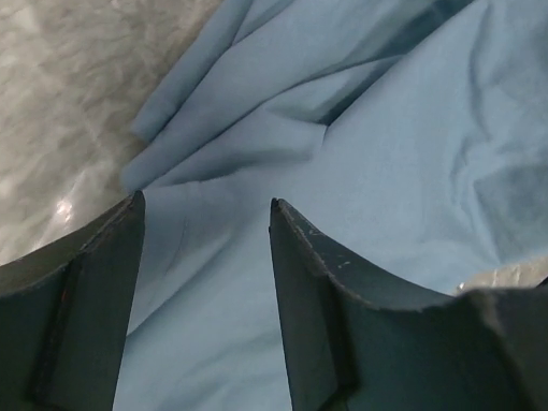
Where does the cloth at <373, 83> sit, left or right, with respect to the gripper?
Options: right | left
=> right
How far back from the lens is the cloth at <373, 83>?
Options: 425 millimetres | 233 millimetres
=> 233 millimetres
